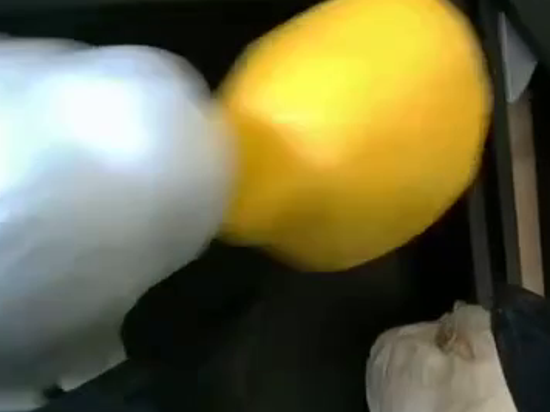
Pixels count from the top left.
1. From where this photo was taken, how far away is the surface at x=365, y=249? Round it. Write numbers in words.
ten centimetres
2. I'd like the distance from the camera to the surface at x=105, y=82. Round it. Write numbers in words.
seven centimetres
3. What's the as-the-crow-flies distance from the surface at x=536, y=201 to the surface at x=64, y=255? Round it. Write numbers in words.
seventeen centimetres
